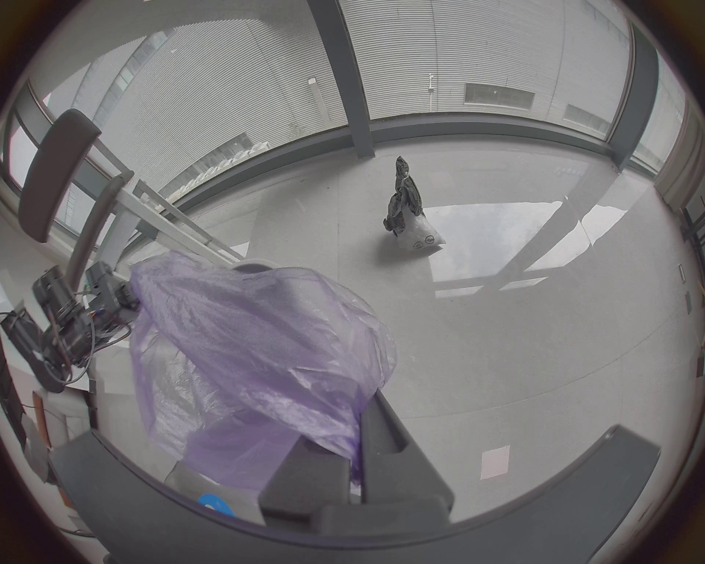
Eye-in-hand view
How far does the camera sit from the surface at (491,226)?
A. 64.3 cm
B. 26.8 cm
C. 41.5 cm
C
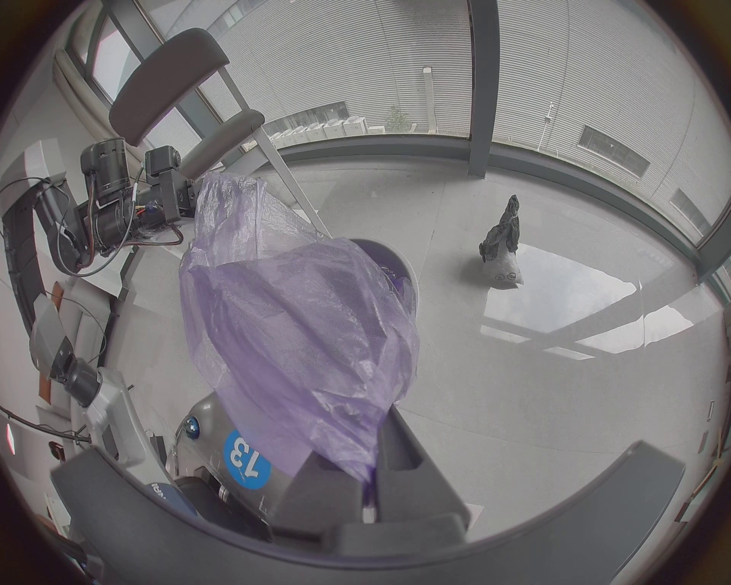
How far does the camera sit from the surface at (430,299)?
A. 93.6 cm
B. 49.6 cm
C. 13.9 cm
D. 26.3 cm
B
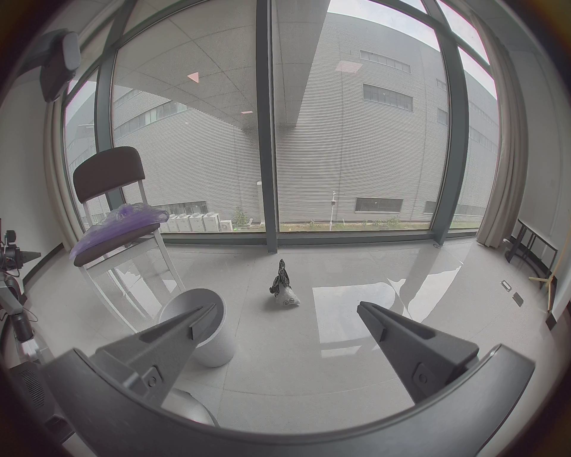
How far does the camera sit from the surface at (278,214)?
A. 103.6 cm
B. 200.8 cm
A
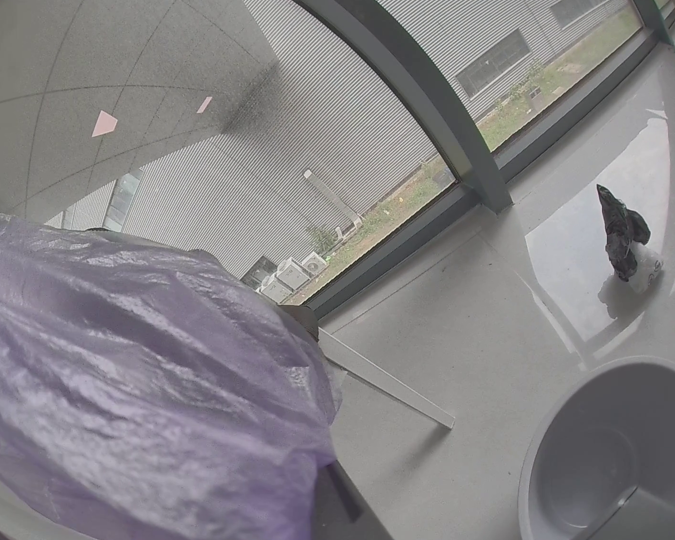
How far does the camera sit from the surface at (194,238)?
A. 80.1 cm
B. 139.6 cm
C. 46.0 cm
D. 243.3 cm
A
